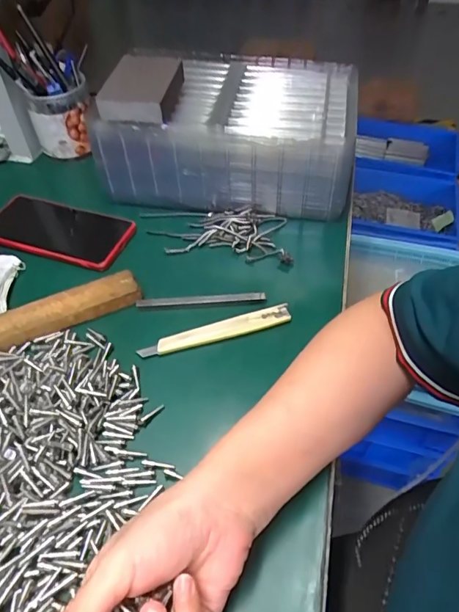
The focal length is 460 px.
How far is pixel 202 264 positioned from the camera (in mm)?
506

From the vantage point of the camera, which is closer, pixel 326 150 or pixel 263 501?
pixel 263 501

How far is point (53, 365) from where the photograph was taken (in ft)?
1.273

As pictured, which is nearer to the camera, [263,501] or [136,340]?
[263,501]

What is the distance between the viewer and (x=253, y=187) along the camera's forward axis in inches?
19.44

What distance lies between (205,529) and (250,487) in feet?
0.123

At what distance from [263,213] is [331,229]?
78mm

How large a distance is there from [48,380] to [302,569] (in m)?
0.238

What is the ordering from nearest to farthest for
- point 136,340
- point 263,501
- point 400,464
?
point 263,501
point 136,340
point 400,464

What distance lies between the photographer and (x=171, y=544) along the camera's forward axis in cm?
23.9

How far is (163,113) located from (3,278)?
0.229m

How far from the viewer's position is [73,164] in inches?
23.28

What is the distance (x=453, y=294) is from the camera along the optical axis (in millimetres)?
289

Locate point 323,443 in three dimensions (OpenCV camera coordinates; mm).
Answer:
(63, 92, 306)

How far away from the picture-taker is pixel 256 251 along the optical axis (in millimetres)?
488

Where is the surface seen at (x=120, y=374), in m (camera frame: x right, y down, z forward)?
(-0.092, 0.058, 0.389)

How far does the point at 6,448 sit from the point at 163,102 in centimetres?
33.8

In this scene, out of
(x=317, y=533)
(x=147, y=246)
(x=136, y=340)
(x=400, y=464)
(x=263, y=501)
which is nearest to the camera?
(x=263, y=501)

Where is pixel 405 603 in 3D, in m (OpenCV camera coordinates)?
(0.091, 0.154, 0.237)

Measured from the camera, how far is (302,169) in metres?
0.462

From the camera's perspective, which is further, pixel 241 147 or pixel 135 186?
pixel 135 186

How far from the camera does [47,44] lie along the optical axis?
21.46 inches
